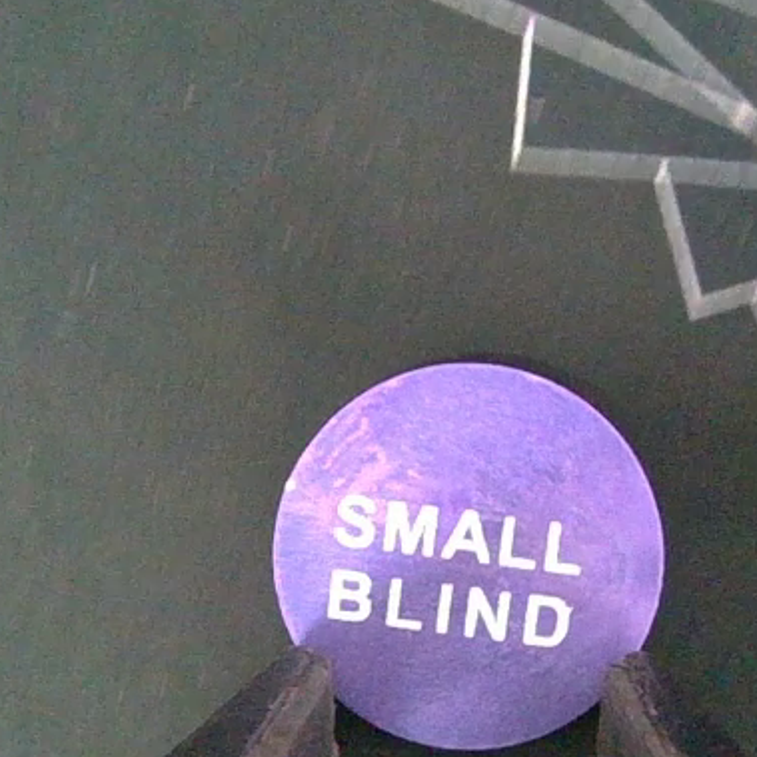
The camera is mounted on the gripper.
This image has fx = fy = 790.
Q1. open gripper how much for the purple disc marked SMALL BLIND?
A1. 4.5 centimeters

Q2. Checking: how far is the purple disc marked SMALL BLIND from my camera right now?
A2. 9.0 centimeters

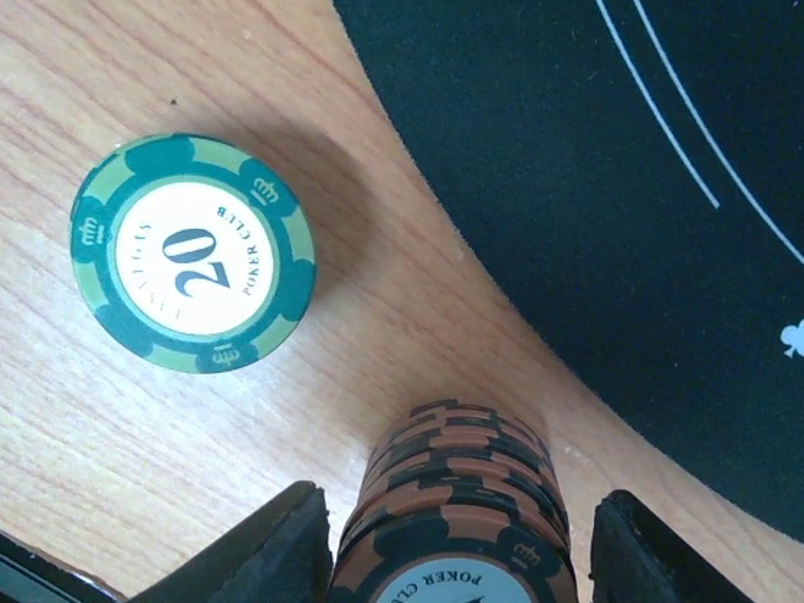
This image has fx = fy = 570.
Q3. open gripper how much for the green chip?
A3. 4.0 centimeters

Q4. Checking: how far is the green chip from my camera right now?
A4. 9.4 centimeters

